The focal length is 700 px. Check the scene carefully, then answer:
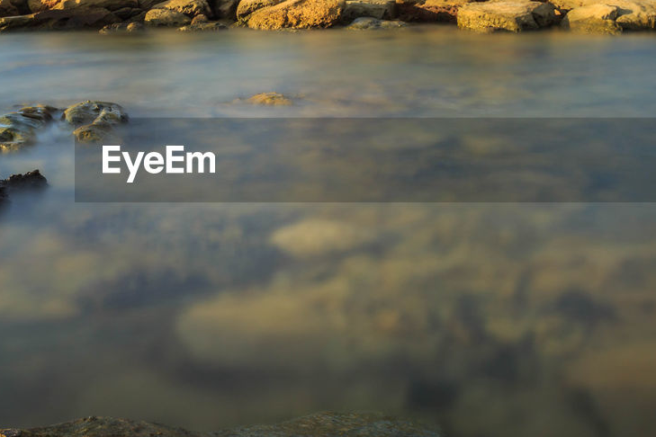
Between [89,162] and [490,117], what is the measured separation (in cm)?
398

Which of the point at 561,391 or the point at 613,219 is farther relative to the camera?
the point at 613,219

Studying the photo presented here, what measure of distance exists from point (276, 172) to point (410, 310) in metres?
2.26

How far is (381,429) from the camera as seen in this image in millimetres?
2232

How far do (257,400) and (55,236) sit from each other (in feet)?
6.31

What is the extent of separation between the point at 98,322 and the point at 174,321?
0.33 m

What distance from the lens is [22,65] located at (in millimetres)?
11353

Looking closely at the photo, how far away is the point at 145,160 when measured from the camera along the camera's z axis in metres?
5.50

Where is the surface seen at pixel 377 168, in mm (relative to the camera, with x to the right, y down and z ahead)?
(360, -378, 5248)

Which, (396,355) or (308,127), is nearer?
(396,355)

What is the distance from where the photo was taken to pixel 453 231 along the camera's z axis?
404cm

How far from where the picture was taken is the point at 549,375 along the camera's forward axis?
2703 millimetres

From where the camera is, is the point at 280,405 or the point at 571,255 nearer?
the point at 280,405

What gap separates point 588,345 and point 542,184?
2.17m

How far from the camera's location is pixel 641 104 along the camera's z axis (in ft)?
26.1

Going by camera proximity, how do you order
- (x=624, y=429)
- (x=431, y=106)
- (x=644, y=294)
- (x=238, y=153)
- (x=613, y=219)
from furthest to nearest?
(x=431, y=106)
(x=238, y=153)
(x=613, y=219)
(x=644, y=294)
(x=624, y=429)

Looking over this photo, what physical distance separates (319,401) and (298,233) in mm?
1545

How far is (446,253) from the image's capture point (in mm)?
3737

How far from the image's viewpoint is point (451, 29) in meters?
15.0

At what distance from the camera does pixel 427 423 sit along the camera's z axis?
2443 mm

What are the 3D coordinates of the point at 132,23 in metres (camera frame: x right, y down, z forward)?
(-5.06, -5.06, 17.34)

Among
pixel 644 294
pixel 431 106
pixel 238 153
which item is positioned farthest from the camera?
pixel 431 106

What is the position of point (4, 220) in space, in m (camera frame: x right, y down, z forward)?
(-1.92, 0.02, 3.97)
